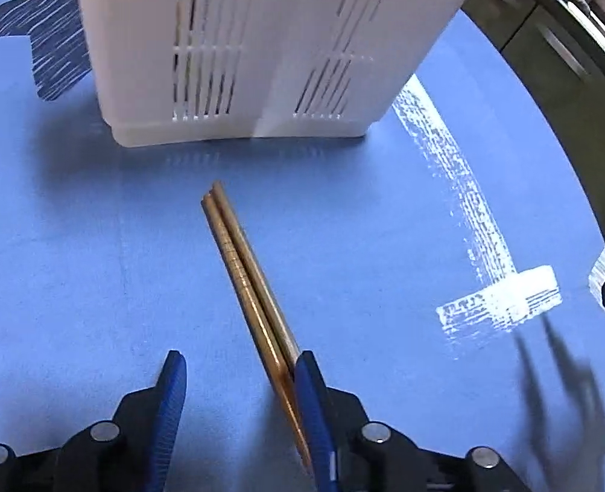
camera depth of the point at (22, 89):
150mm
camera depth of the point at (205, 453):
117mm
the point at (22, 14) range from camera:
173mm
